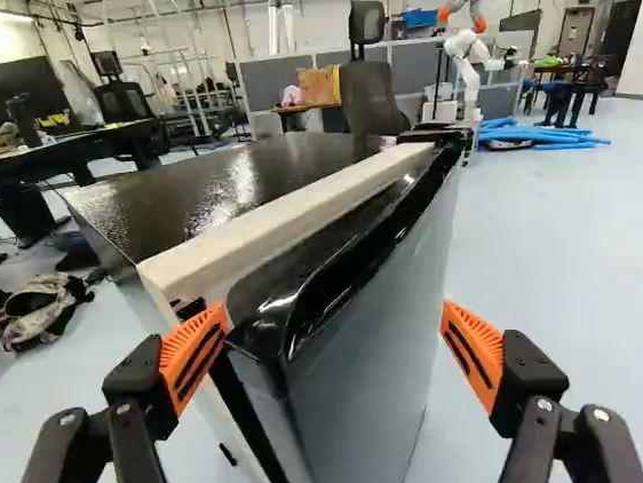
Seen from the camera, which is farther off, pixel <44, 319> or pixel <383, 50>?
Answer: When pixel <44, 319> and pixel <383, 50> are compared by camera distance, the farther is pixel <383, 50>.
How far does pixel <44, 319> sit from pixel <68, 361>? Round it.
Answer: The distance separating pixel <68, 361> and pixel <44, 319> is roughly 0.3 m.
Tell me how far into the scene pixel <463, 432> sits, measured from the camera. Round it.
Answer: Along the camera's viewing axis, pixel <463, 432> is 0.7 m out.
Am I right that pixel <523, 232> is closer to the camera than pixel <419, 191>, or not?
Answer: no
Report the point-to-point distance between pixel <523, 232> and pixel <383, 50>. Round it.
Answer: The vector from pixel <523, 232> to pixel <383, 50> has a length of 2.7 m.
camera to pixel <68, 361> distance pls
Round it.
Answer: Relative to the camera, pixel <68, 361> sits at a depth of 1.2 m.
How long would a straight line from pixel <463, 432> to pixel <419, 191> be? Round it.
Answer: distance from pixel <463, 432> to pixel <419, 191> is roughly 0.8 m
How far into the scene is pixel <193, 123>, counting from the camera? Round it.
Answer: In camera coordinates, pixel <193, 123> has a depth of 5.3 m.
